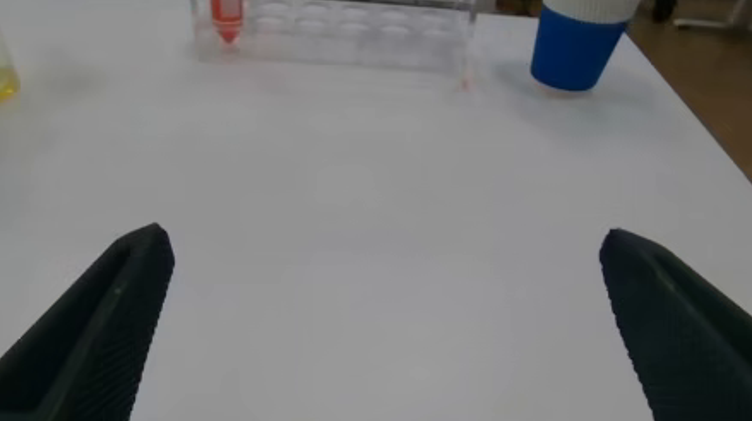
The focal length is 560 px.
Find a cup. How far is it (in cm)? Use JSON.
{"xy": [586, 12], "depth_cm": 42.8}
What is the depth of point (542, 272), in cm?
32.5
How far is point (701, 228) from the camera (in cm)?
36.3
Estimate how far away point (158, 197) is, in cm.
35.3
